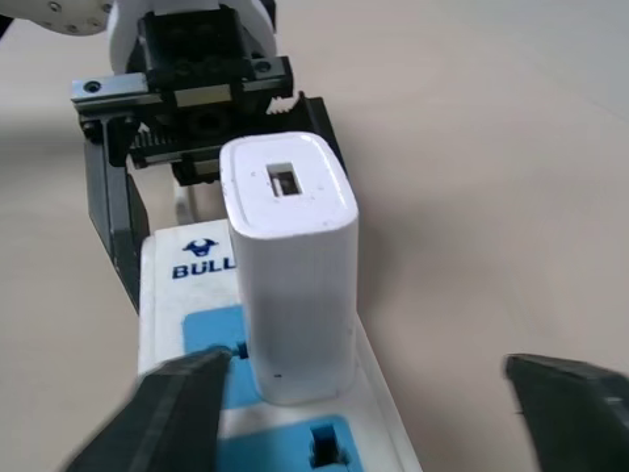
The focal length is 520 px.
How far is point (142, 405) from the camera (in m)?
0.073
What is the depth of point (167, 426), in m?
0.068
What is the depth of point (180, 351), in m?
0.129
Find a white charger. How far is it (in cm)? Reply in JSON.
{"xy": [293, 276], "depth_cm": 9.9}
